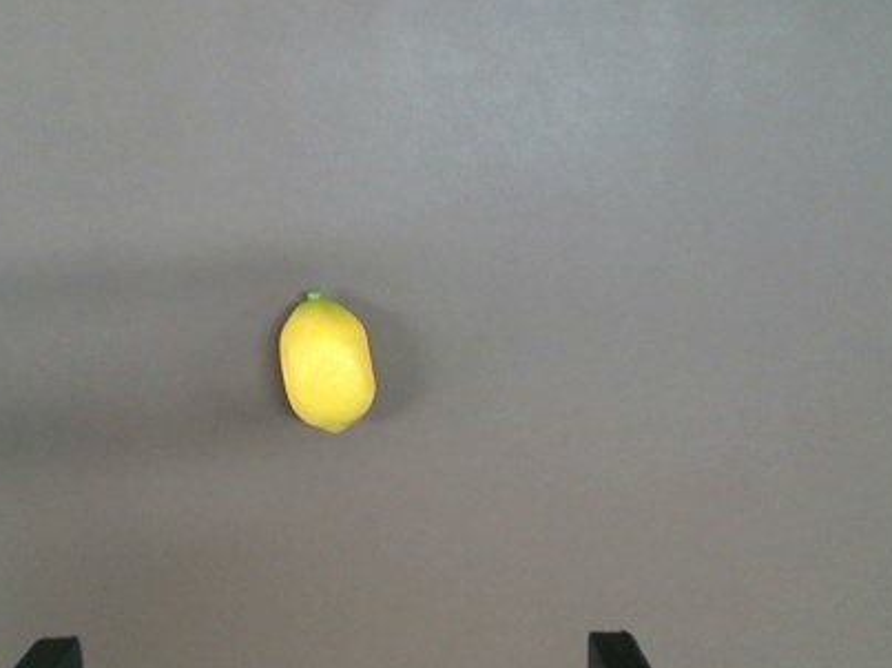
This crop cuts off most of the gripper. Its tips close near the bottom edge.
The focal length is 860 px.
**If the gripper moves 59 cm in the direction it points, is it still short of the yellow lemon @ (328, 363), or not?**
Nope

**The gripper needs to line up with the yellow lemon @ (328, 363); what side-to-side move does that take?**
2.8 cm to the left

